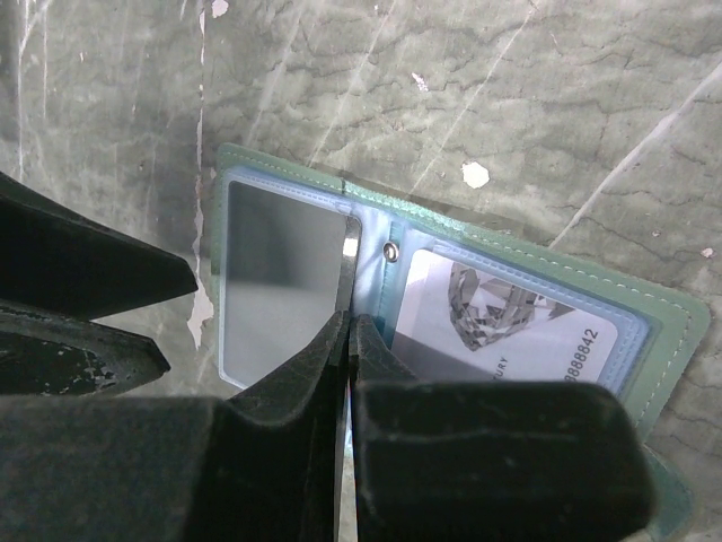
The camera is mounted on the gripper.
How much distance lies between the spot at (281, 285) and the printed card at pixel (508, 328), point to point? Roughly is fine.
8 centimeters
Tell me the distance from the viewpoint to the small round metal stud at pixel (392, 251). Roughly is fine.
14 centimeters
Using depth, how far is the small round metal stud at pixel (392, 251) from the spot at (489, 76)? Roughly is fine.
6 centimeters
